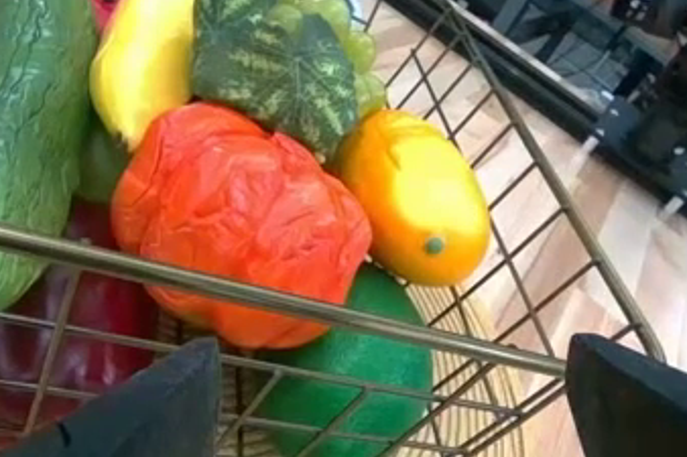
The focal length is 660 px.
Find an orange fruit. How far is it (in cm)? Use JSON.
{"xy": [401, 167], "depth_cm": 23.7}
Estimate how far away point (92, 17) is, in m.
0.224
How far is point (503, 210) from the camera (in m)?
0.481
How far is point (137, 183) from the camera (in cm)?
17.4
